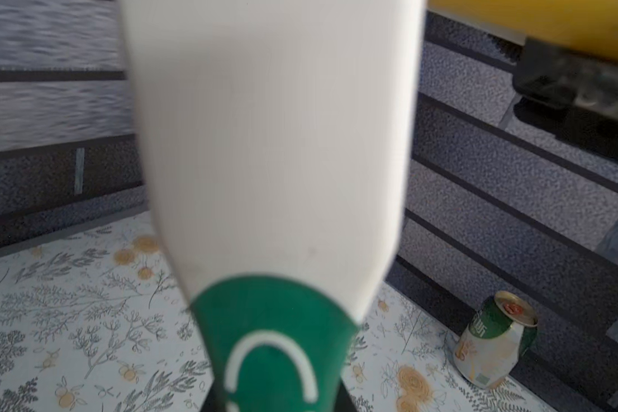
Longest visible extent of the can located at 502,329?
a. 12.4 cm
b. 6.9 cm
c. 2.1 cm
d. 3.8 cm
a

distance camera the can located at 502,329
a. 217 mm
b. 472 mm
b

